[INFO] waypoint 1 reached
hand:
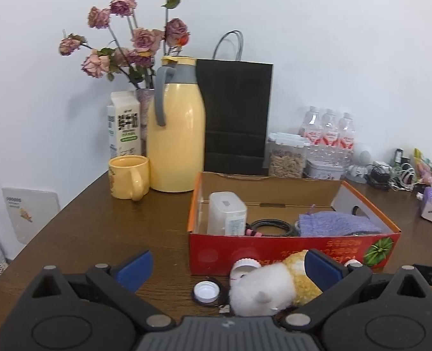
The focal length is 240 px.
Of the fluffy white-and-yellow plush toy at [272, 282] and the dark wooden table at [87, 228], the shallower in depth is the fluffy white-and-yellow plush toy.
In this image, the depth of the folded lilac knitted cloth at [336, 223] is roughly 14 inches.
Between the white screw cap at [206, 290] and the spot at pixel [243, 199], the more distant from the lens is the spot at pixel [243, 199].
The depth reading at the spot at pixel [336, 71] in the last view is 27 inches.
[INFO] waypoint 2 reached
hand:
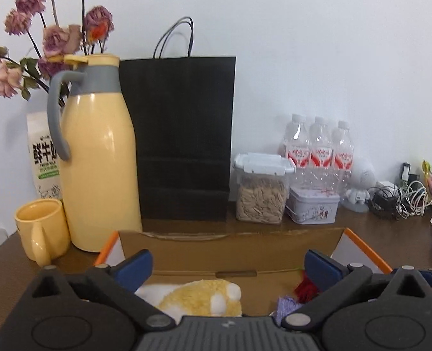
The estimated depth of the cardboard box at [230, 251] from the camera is 12 inches.
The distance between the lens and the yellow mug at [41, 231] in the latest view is 11 inches.
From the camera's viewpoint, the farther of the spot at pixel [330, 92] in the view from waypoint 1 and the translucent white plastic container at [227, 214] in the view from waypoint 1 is the spot at pixel [330, 92] in the view from waypoint 1.
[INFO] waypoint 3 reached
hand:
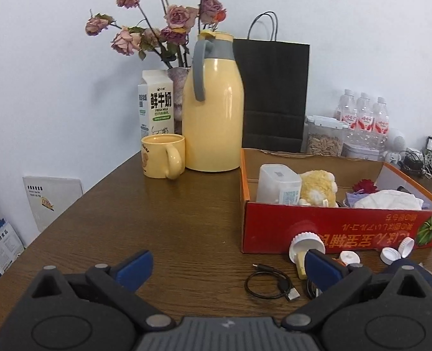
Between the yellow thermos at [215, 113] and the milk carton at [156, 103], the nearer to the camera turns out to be the yellow thermos.
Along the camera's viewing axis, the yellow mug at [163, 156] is 18 inches out.
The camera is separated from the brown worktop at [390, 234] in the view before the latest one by 17 inches.
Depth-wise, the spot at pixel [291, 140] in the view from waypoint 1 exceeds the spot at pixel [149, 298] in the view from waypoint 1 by 14 inches.
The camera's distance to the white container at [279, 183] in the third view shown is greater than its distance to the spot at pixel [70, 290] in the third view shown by 8 inches.
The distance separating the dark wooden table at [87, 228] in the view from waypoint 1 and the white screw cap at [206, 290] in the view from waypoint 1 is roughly 10 inches.
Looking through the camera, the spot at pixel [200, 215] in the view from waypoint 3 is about 14 inches away.
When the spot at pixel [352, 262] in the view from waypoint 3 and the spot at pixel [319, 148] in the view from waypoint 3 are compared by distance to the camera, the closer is the spot at pixel [352, 262] in the view from waypoint 3.
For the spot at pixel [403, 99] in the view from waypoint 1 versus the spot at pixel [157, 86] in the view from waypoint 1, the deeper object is the spot at pixel [403, 99] in the view from waypoint 1.
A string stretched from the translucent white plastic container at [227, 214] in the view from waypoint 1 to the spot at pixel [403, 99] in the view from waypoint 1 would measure 34 inches.
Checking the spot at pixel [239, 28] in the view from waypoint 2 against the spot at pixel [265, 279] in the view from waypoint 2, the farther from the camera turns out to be the spot at pixel [239, 28] in the view from waypoint 2.
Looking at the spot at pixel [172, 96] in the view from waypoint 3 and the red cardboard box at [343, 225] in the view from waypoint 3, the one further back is the spot at pixel [172, 96] in the view from waypoint 3.
